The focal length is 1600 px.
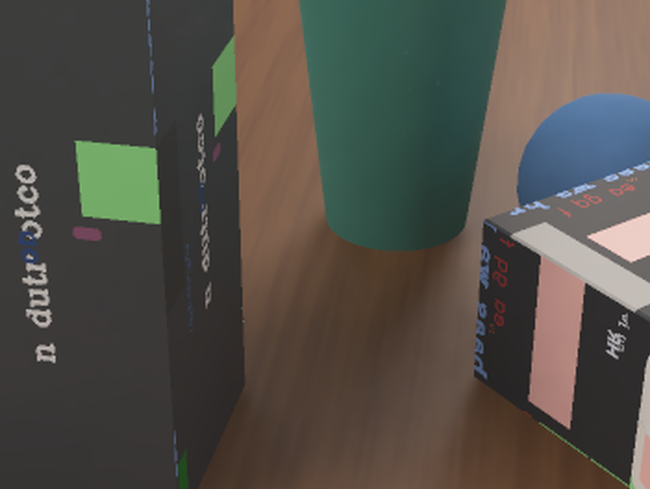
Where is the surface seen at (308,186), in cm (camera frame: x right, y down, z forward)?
(-0.7, -2.4, 66.4)

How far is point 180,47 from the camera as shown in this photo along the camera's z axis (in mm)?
421

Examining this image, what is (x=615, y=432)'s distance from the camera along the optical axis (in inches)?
19.04

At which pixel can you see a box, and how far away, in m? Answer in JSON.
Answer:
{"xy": [62, 139], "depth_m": 0.413}

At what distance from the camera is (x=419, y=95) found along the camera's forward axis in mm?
577

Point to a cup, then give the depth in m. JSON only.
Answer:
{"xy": [400, 73], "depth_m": 0.572}

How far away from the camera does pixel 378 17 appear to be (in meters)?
0.561

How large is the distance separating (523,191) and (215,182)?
155 mm

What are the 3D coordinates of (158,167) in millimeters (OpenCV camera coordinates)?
(-42, -19, 412)

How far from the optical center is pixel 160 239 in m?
0.421

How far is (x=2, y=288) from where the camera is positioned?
1.440 feet

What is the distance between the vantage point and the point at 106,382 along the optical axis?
0.447m

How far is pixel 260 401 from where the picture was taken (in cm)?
52.8
